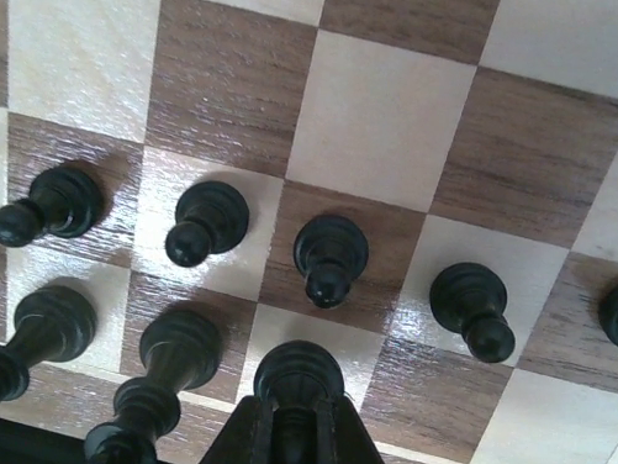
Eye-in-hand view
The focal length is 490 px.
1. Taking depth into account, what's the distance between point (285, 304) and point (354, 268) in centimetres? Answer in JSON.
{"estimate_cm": 2.1}
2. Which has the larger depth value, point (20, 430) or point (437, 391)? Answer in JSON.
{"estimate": "point (20, 430)"}
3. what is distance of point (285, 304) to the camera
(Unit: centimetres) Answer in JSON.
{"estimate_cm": 11.1}
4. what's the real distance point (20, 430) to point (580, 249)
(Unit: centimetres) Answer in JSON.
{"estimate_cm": 20.1}
